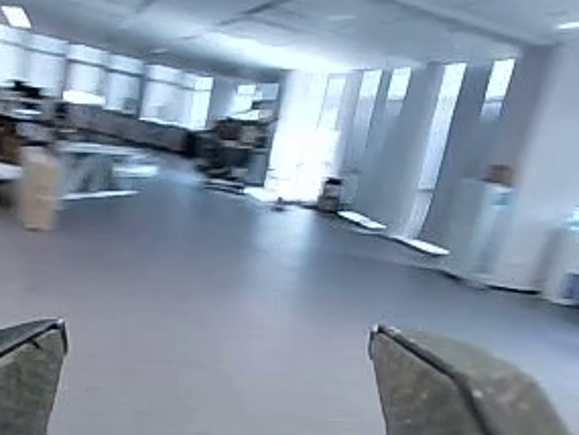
the surface at <409, 427> depth estimate	8cm.
the surface at <423, 364> camera depth	8cm.
the surface at <13, 405> z-depth	7cm.
the surface at <387, 344> camera distance	9cm.
